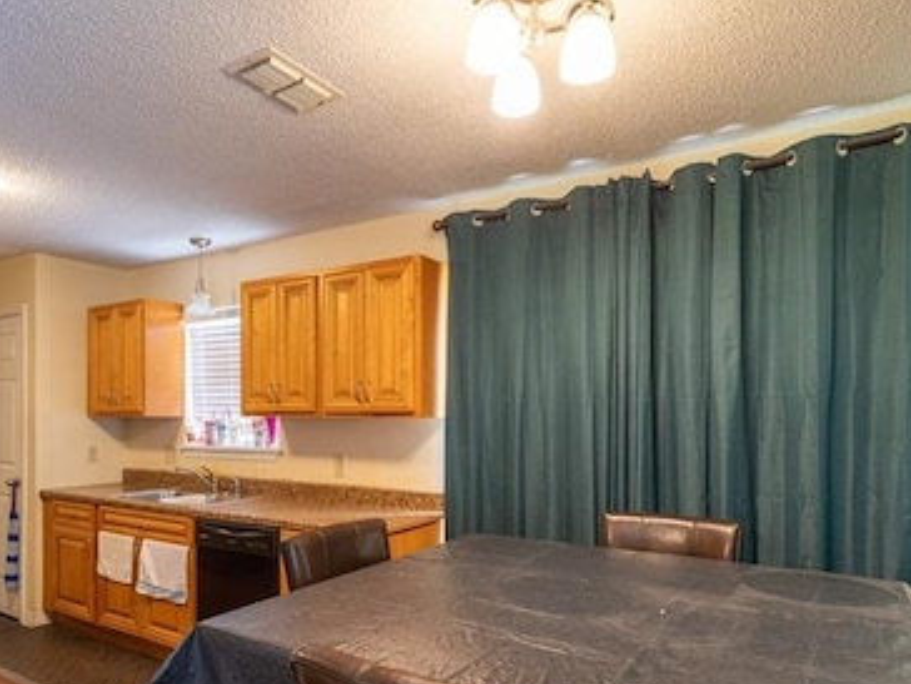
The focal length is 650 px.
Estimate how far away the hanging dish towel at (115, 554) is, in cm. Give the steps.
Edge pixels: (116, 532), (116, 583)
True size: about 29.7 cm
Apparent size = 583 - 532 = 51 px
Distance from the camera = focal length * true size / apparent size = 650 * 29.7 / 51 = 378.5 cm
